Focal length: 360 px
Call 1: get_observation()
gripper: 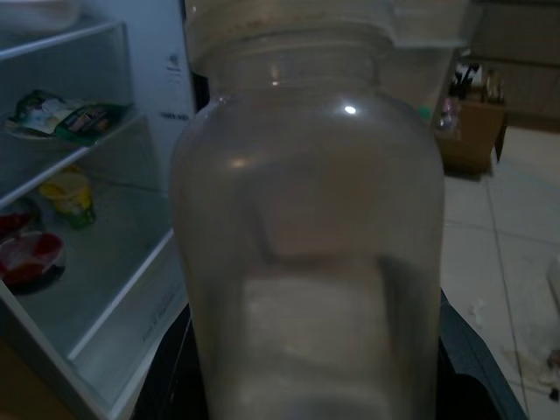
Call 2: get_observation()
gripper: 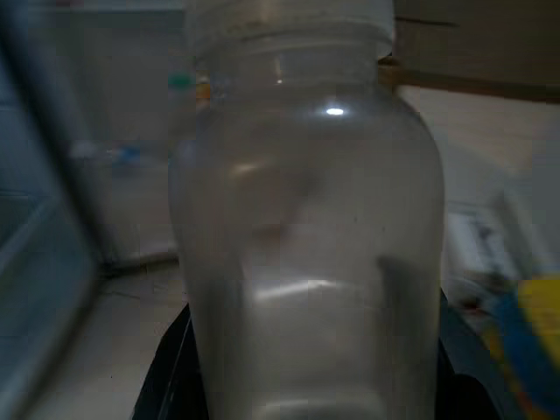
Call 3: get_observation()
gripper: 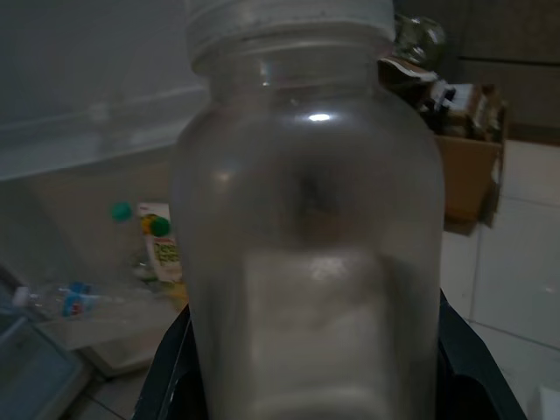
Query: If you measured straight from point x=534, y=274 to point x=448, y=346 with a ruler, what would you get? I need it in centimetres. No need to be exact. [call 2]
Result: 111 centimetres
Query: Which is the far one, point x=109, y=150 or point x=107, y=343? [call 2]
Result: point x=107, y=343
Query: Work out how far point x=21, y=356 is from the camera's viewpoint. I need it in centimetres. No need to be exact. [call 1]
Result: 46 centimetres
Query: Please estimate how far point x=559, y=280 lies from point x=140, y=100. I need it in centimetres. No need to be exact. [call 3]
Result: 107 centimetres
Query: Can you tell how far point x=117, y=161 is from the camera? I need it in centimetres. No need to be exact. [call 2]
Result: 68 centimetres
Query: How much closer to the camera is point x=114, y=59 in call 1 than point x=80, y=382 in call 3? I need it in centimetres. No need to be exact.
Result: 21 centimetres
